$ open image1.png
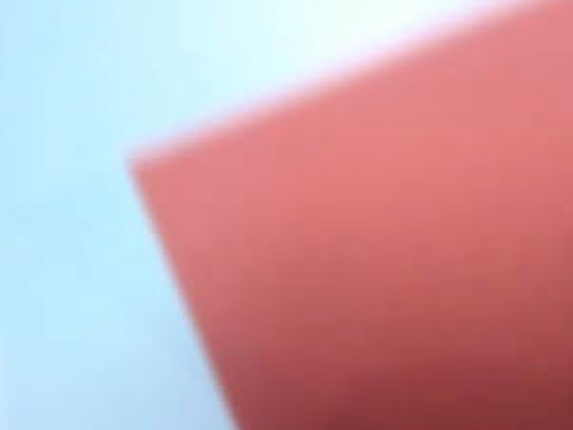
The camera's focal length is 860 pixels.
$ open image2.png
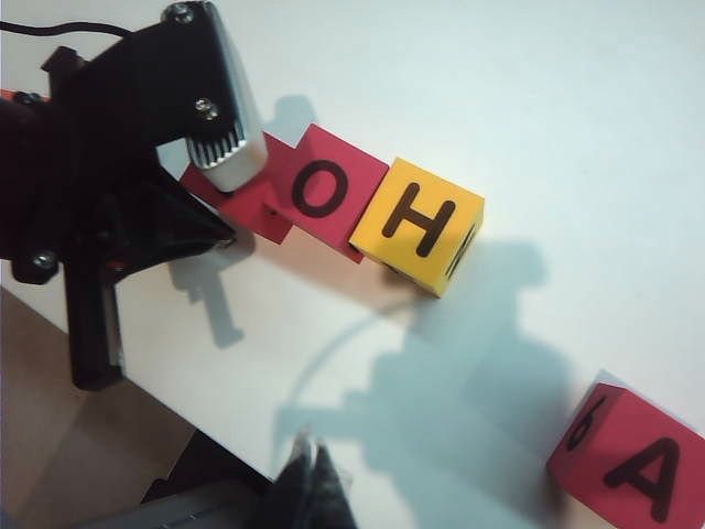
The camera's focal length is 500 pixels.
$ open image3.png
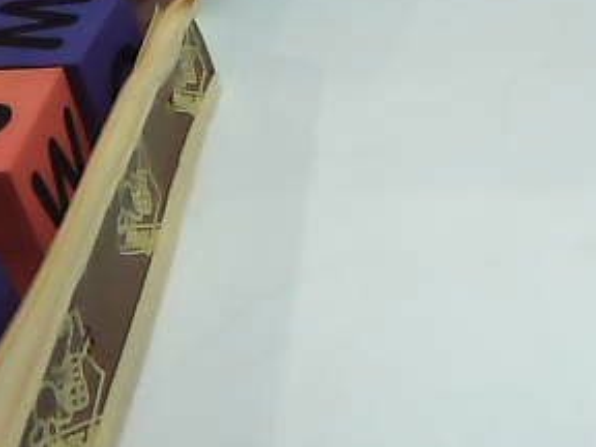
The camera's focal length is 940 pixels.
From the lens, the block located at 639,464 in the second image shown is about 20.8 cm away.
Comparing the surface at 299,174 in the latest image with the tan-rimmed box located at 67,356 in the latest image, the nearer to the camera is the tan-rimmed box located at 67,356 in the latest image.
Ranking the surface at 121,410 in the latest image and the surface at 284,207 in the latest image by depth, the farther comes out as the surface at 284,207 in the latest image.
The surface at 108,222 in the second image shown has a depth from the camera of 20.3 cm.
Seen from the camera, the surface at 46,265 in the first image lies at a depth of 12.3 cm.
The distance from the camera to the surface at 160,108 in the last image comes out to 31.3 cm.
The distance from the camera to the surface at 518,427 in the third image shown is 24.0 cm.
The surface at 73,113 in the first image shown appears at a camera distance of 11.8 cm.
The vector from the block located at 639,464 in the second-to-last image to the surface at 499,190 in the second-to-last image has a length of 15.3 cm.
